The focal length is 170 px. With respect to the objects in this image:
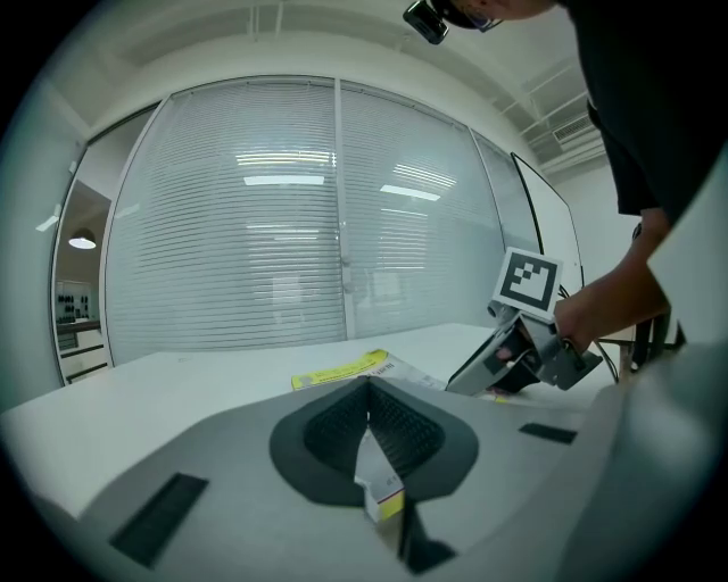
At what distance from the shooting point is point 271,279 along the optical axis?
1.737ft

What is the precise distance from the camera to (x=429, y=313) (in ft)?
2.35

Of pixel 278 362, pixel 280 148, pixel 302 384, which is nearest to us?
pixel 302 384

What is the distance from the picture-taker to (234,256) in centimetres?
49.0

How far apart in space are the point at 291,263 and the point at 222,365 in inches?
14.69

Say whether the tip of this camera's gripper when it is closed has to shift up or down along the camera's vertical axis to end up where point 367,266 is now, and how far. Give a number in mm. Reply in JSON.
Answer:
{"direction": "up", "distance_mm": 143}

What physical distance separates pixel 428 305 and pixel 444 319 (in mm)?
120

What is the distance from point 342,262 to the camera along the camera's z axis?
0.60m

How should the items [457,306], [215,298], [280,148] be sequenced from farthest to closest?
[457,306]
[280,148]
[215,298]

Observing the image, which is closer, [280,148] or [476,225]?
[280,148]

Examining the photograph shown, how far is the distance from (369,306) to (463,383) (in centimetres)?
46.8

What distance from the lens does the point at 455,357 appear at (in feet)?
1.23

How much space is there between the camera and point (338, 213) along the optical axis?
1.966ft

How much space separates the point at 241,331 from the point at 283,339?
0.14m

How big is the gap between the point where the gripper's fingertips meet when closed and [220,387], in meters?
0.35

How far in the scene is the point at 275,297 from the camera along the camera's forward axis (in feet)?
1.75

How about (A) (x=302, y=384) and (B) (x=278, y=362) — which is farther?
(B) (x=278, y=362)

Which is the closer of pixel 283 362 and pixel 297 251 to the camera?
pixel 283 362

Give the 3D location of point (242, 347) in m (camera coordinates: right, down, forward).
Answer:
(-0.403, 0.190, 0.487)

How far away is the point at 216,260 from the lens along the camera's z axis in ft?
1.54

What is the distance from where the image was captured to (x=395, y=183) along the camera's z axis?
0.68m

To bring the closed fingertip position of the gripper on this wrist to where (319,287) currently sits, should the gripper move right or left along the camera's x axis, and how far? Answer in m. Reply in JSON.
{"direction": "left", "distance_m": 0.163}

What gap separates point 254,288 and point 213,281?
14.9 centimetres

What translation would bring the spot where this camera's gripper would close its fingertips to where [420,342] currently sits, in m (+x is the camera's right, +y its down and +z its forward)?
(0.171, 0.113, 0.409)

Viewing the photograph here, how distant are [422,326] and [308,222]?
2.020 feet

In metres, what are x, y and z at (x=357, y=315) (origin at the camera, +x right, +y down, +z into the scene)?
(-0.023, 0.091, 0.616)

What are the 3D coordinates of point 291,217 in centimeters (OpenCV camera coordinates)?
(-25.5, -25.8, 55.3)
